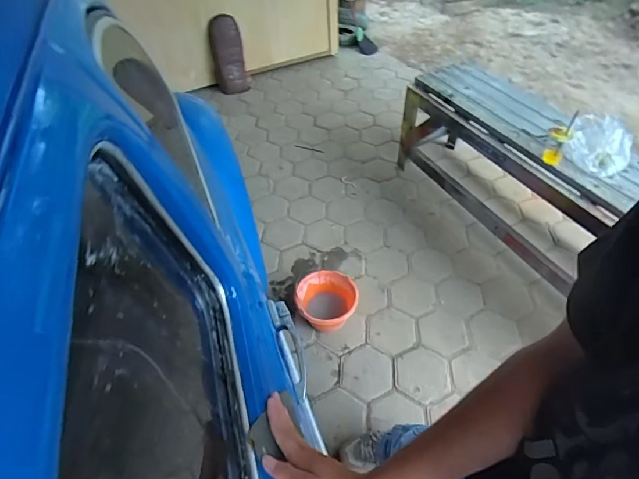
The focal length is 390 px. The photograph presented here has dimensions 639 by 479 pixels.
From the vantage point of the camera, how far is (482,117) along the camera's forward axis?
1645 millimetres

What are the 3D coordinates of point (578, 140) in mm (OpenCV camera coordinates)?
(908, -348, 1345)

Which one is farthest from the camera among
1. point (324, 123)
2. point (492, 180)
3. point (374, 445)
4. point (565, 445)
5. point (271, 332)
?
point (324, 123)

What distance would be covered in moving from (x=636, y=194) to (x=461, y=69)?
0.97 m

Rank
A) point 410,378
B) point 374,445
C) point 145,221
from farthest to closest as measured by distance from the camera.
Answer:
point 410,378, point 374,445, point 145,221

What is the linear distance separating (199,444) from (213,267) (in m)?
0.23

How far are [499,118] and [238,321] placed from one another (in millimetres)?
1496

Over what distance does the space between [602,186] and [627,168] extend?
0.383ft

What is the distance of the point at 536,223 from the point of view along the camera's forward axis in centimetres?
189.2

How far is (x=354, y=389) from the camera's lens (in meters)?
1.43

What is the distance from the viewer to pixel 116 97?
0.42 metres

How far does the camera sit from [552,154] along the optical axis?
1425 millimetres

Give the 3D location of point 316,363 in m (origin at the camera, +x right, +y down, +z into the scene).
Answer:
(-0.012, 0.472, 1.505)

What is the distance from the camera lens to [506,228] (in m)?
1.71

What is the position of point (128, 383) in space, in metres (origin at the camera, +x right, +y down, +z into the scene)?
(-0.137, 0.104, 0.286)

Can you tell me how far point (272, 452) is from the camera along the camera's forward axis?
0.47 m

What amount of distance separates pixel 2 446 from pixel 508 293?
5.773 ft

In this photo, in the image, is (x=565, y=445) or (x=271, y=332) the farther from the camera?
(x=271, y=332)

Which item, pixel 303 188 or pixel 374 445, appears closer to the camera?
pixel 374 445

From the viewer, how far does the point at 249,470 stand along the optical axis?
44.3cm

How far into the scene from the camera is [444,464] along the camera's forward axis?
398mm

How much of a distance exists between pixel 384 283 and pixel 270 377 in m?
1.21
